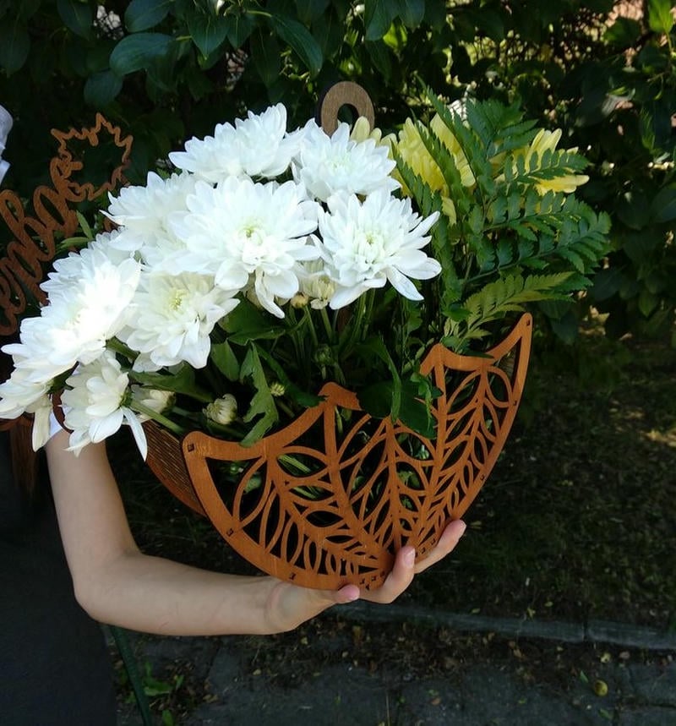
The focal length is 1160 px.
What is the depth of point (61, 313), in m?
0.864
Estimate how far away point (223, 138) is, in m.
0.943
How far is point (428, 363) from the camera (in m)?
0.963
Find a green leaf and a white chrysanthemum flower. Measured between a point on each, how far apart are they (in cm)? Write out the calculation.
Green leaf: pixel (258, 400), depth ≈ 88.7 cm
White chrysanthemum flower: pixel (248, 237), depth ≈ 84.5 cm
Gap in the image plane ≈ 12.0 cm
Depth gap = 88.7 − 84.5 = 4.2 cm
Straight-line distance = √(gap in the image plane² + depth gap²) = √(12.0² + 4.2²) = 12.7 cm
